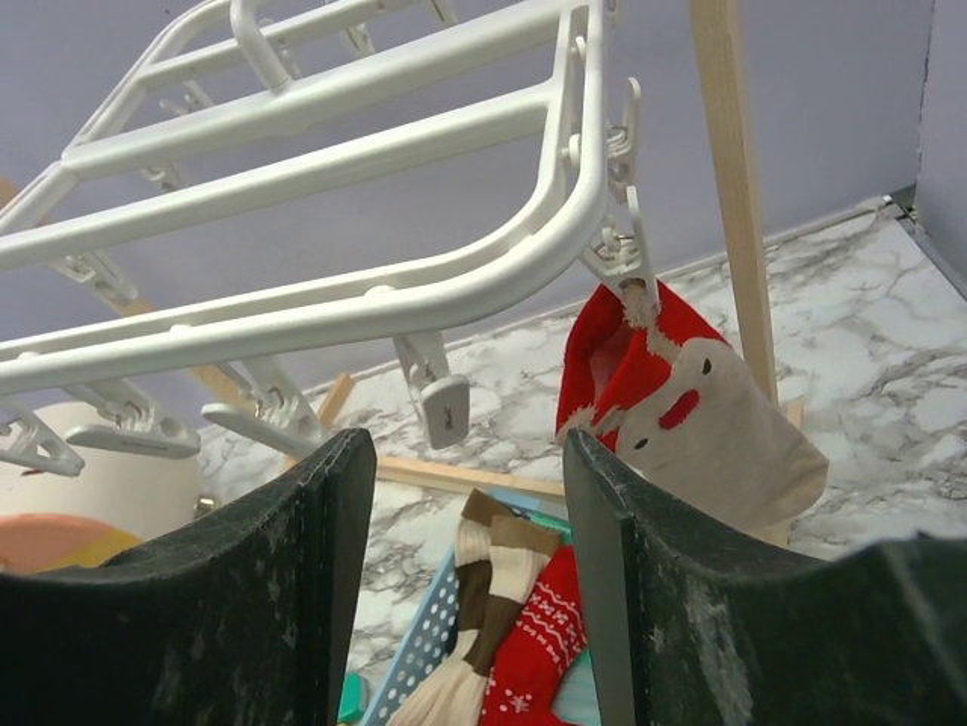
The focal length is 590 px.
### Which way must the small clip at pixel (55, 454) move to reach the red sock at pixel (546, 642), left or right?
Right

### Toward the red sock at pixel (546, 642), does the small clip at pixel (55, 454) need to move up or down in the image?
Down

### depth check: moving the red sock at pixel (546, 642) to the small clip at pixel (55, 454), does it go closer to the camera or farther from it?
Closer

